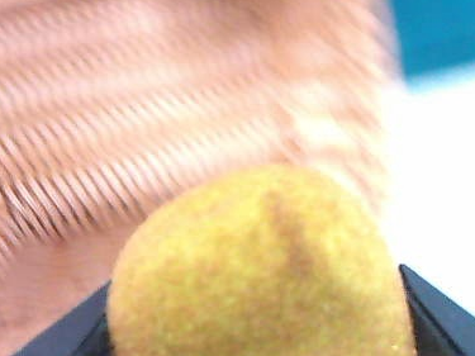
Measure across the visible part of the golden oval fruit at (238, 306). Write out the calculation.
Physical span ≈ 4.9 cm
Opposite edges: (108, 306), (408, 306)
Span in the image = 408 - 108 = 300 px
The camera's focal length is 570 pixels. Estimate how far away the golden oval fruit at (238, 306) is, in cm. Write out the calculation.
Depth = focal length × physical span / span in the image = 570 × 4.9 / 300 = 9.3 cm
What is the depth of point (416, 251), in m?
0.284
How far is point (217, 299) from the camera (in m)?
0.087
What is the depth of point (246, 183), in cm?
9.8
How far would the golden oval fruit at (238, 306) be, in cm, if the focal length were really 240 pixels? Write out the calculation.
Depth = focal length × physical span / span in the image = 240 × 4.9 / 300 = 3.9 cm
